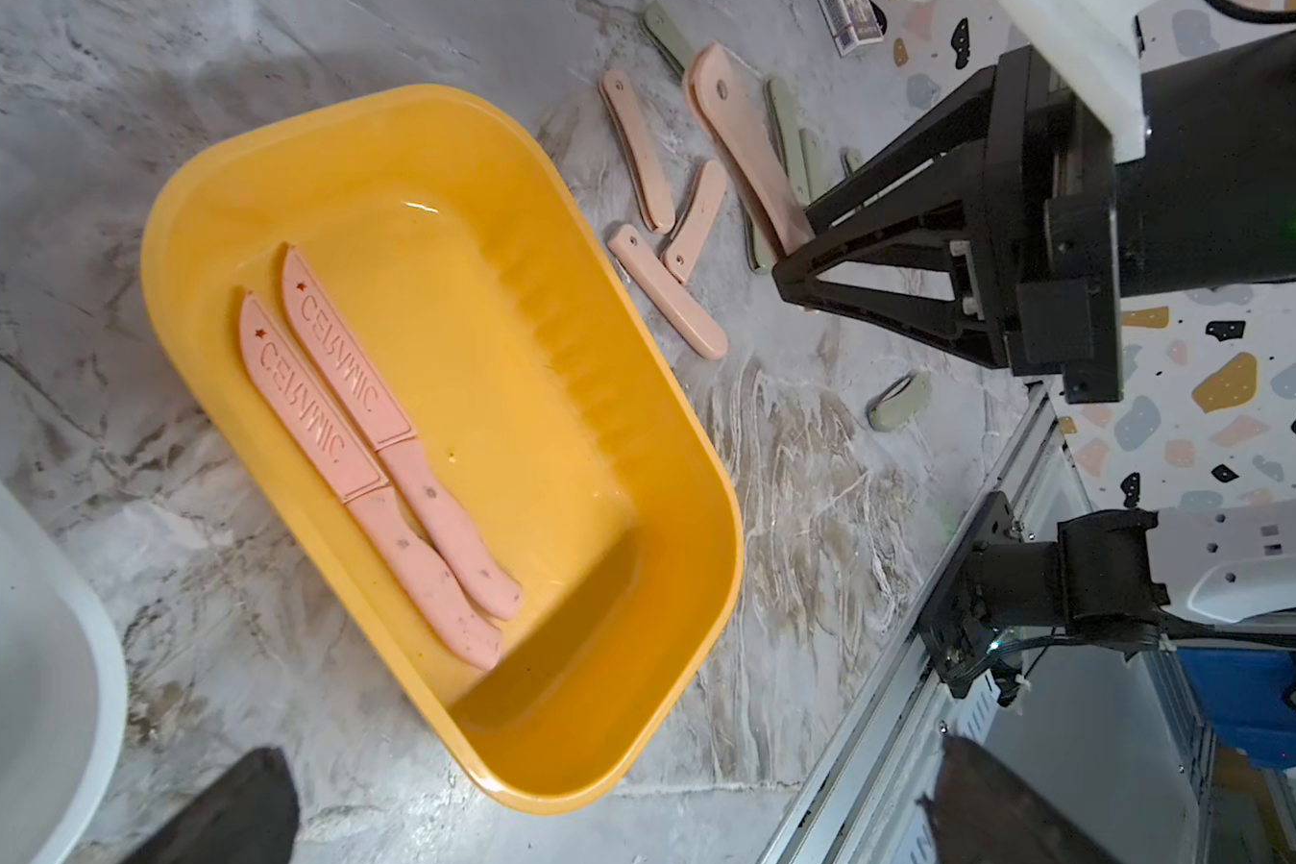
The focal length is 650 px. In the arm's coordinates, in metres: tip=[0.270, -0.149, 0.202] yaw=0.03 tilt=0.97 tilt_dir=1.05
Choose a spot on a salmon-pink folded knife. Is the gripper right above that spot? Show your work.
Salmon-pink folded knife: at (741, 128)
Spot straight below the gripper: (304, 688)
Error right in the image ≈ 0.086 m
Error up in the image ≈ 0.176 m
Image right, in the arm's axes = (cos(yaw), sin(yaw)) = (cos(0.03), sin(0.03)) = (1.000, 0.030)
Image up, in the arm's axes = (-sin(yaw), cos(yaw)) = (-0.030, 1.000)
Move = error right × image right + error up × image up = 0.086 × (1.000, 0.030) + 0.176 × (-0.030, 1.000) = (0.081, 0.179) m
Goal = tip + move = (0.270, -0.149) + (0.081, 0.179) = (0.351, 0.030) m
Length of the move = √(0.081² + 0.179²) = 0.196 m
Lined up (within 0.02 m)? 0.196 ≥ 0.02, so no
